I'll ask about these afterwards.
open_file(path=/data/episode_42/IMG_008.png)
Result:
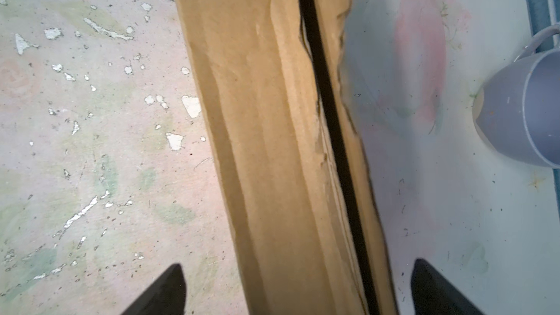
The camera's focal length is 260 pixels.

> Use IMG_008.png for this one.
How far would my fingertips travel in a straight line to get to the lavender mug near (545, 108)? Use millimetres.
394 millimeters
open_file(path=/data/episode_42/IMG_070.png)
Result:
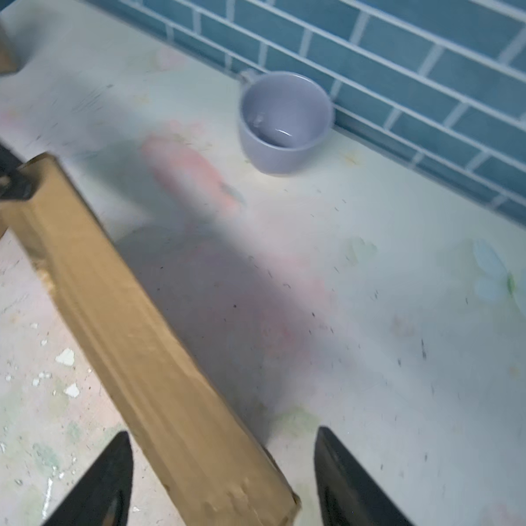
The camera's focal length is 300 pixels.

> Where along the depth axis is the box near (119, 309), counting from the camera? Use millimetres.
190 millimeters
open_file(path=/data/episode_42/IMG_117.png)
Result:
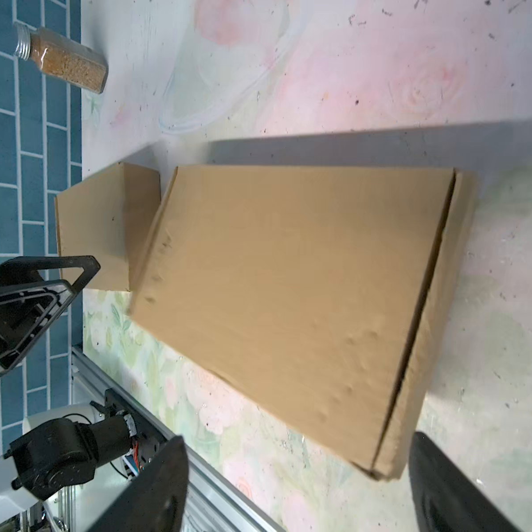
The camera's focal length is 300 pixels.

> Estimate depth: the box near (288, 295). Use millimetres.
210 millimeters
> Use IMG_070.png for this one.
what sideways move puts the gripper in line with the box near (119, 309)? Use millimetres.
Left 62 millimeters
